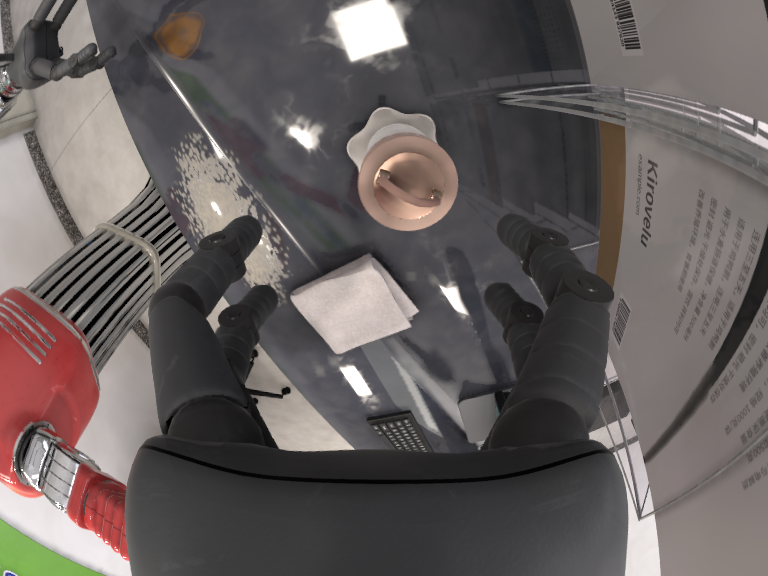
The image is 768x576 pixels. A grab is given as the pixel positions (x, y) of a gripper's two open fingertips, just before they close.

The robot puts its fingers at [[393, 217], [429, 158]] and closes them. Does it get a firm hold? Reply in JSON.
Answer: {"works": true}

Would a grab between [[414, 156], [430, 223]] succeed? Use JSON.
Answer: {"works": true}

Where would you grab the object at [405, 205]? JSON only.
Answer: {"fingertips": [[402, 126], [438, 235]]}

